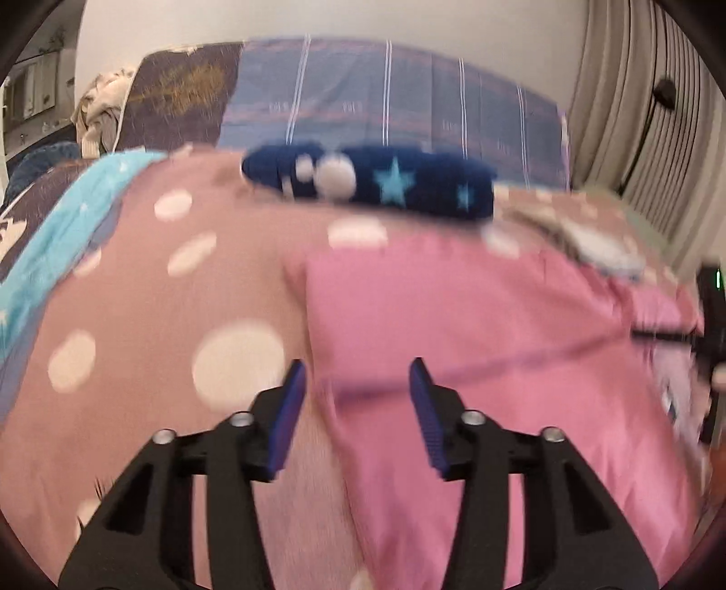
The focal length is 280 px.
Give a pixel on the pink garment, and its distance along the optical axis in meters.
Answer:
(476, 327), 0.222 meters

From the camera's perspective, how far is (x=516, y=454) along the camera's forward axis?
57mm

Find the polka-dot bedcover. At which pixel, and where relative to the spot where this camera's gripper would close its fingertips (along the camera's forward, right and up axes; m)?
(149, 291), offset (0.093, -0.211, 0.039)

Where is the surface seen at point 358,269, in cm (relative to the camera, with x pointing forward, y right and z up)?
(25.8, -0.1, 2.3)

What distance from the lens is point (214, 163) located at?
1.524 feet

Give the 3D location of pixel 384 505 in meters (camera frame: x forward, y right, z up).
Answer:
(0.115, 0.013, -0.109)

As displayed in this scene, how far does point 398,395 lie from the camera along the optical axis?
16.7 cm

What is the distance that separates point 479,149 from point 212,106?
0.973 metres

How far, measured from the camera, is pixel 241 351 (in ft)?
0.589

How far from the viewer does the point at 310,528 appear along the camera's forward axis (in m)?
0.102

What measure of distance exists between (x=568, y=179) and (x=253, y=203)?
1.357 metres

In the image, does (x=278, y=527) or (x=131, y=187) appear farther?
(x=131, y=187)

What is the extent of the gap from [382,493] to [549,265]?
1.181 ft

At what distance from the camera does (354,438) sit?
14.2cm

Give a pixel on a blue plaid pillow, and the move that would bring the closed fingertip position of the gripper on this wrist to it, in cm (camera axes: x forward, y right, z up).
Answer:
(385, 100), offset (65.7, 8.9, 70.0)

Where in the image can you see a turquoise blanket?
(59, 227)

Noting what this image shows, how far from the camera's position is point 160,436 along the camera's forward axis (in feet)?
0.201

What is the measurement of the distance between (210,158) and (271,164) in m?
0.234

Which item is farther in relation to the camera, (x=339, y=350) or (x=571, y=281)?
(x=571, y=281)

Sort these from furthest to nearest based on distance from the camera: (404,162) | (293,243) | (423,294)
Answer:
(404,162) > (293,243) > (423,294)

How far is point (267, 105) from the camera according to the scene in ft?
2.416
